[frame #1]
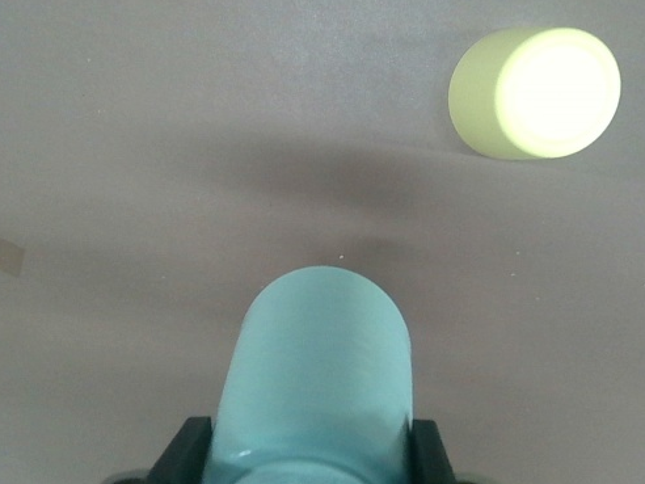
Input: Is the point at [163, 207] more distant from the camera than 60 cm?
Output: No
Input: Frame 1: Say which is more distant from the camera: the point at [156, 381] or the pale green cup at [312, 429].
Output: The point at [156, 381]
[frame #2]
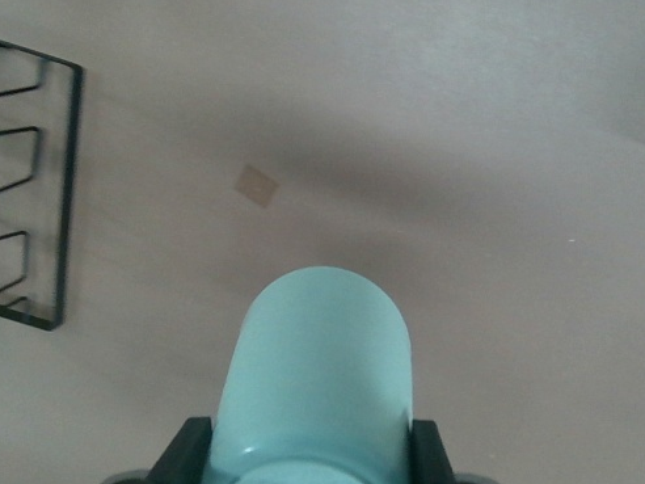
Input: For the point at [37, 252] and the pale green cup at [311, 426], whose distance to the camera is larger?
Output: The point at [37, 252]
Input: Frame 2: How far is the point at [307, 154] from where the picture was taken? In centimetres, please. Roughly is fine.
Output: 38 cm
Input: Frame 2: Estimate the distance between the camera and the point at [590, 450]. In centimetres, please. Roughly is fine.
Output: 41 cm
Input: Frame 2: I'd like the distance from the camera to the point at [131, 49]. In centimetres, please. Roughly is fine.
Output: 38 cm
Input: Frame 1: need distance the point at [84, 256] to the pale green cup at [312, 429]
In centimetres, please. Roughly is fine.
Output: 28 cm
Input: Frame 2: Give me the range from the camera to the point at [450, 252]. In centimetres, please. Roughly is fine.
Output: 38 cm
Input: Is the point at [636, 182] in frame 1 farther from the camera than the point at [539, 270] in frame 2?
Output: No
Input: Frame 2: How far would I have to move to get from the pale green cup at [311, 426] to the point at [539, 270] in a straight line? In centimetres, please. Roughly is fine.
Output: 30 cm
